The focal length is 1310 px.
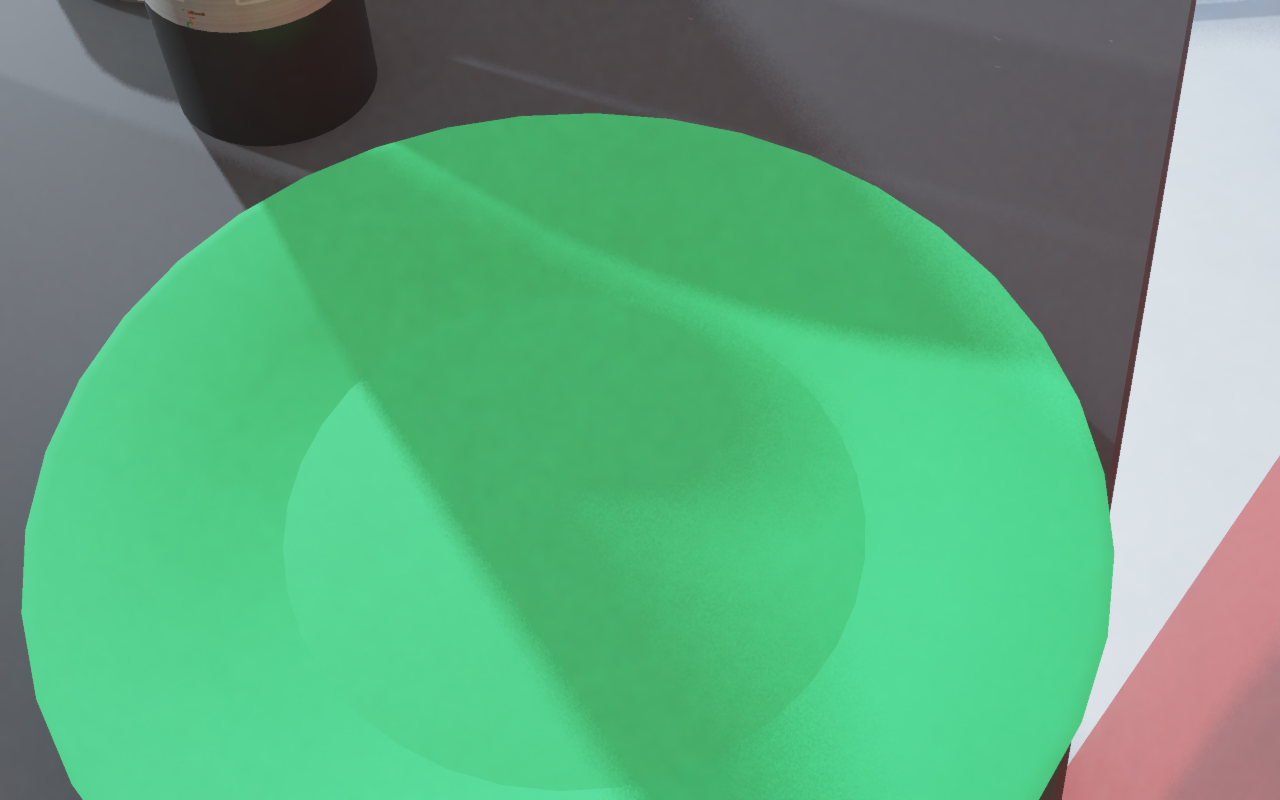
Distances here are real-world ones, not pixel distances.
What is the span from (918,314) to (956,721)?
0.349ft

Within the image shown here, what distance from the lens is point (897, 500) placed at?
30.0 cm

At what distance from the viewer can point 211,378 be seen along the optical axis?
1.021 ft

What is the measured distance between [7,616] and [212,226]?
0.12 m

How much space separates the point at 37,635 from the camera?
0.853ft

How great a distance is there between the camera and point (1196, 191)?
1245mm

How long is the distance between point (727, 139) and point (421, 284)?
9.0 cm

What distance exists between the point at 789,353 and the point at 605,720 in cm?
10.7

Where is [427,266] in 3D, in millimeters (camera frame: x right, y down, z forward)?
(-55, -35, 340)

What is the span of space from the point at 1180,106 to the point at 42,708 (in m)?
1.31

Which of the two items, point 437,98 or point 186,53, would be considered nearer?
point 186,53

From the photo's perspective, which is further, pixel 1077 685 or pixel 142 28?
pixel 142 28

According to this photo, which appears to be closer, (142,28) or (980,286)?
(980,286)

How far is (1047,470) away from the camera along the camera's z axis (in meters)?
0.29

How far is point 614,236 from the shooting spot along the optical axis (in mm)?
347

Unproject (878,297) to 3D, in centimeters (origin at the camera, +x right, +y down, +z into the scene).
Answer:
(6.0, -2.6, 32.8)

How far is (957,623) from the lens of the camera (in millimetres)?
275

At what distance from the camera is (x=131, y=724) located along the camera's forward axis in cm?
25.3

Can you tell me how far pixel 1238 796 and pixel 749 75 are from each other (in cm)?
35.0

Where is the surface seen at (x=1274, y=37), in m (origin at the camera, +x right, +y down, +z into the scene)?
(0.673, -0.385, 1.390)

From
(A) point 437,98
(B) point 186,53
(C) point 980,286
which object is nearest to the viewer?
(C) point 980,286

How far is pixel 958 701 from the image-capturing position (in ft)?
0.86

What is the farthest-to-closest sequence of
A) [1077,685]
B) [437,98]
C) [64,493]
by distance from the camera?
[437,98] → [64,493] → [1077,685]
